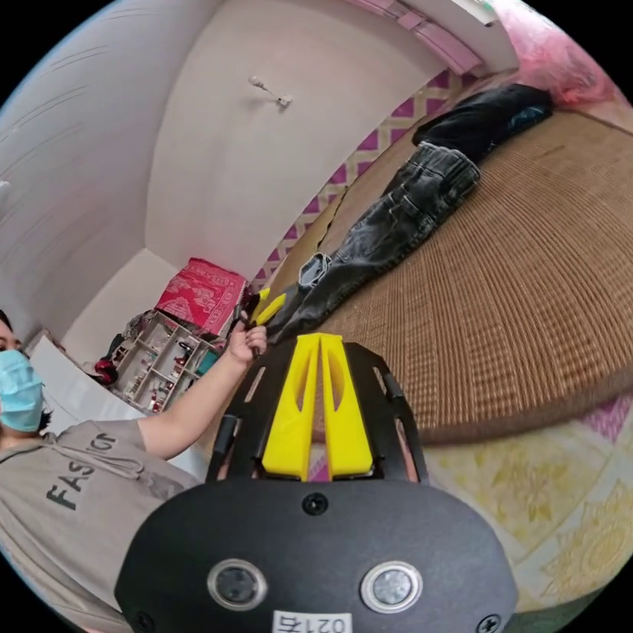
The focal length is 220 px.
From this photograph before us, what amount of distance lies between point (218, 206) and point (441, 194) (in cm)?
245.2

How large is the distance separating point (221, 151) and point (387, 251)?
87.26 inches

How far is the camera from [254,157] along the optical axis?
1.650 meters

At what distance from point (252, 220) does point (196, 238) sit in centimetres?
91.5

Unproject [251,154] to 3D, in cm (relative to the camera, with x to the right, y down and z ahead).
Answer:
(-59.4, -147.8, 163.2)

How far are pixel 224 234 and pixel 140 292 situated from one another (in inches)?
60.22

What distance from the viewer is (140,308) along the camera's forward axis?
2.421m

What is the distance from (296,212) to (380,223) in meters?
1.765

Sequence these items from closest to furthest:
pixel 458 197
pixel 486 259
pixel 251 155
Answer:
pixel 486 259 → pixel 458 197 → pixel 251 155

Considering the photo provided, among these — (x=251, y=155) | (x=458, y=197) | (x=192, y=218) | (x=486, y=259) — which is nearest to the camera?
(x=486, y=259)

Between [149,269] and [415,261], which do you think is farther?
[149,269]

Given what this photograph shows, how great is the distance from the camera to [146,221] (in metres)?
2.405

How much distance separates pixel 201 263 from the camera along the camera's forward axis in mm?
2696

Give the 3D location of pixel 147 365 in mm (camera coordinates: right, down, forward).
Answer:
(-2093, 555, 2168)

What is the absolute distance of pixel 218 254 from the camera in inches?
102.18

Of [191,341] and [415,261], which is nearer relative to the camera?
[415,261]

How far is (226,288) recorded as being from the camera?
265.7cm

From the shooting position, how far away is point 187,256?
8.968ft

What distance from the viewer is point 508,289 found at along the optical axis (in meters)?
0.144

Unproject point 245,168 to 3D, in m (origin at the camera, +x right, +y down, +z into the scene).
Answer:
(-0.665, -1.403, 1.740)

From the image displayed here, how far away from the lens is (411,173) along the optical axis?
1.077 feet

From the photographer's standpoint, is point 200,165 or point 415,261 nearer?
point 415,261

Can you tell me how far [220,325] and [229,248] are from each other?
0.942 metres
